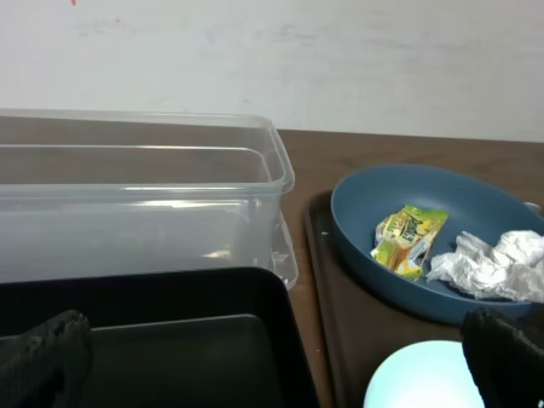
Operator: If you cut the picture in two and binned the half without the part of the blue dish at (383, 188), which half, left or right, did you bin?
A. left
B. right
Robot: A
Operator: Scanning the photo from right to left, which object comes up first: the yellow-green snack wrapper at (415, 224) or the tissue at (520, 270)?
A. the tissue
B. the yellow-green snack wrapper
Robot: A
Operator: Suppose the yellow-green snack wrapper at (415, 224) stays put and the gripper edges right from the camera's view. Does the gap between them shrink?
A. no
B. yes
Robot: B
